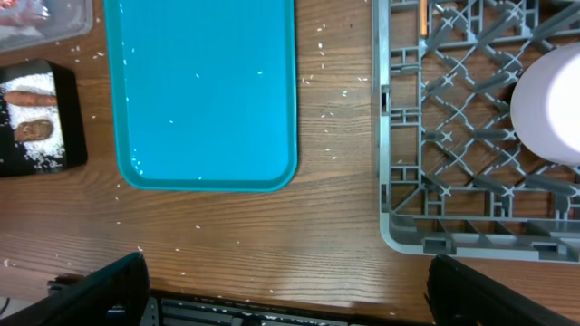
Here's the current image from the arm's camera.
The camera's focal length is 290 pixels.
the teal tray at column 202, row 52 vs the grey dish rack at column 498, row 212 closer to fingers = grey dish rack
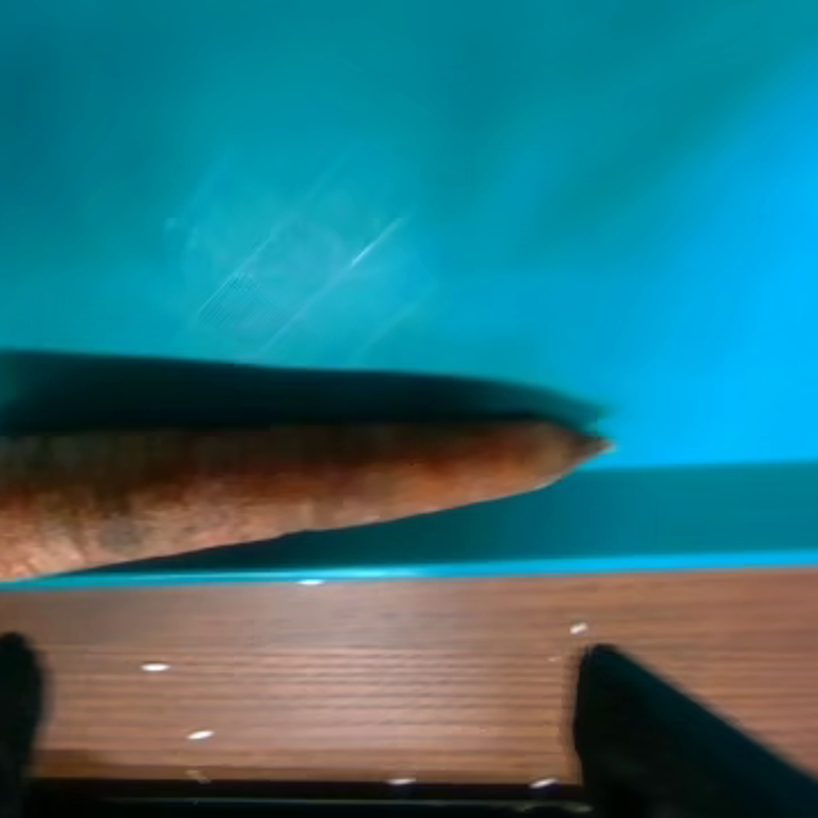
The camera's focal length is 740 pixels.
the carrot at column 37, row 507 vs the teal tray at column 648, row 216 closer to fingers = carrot
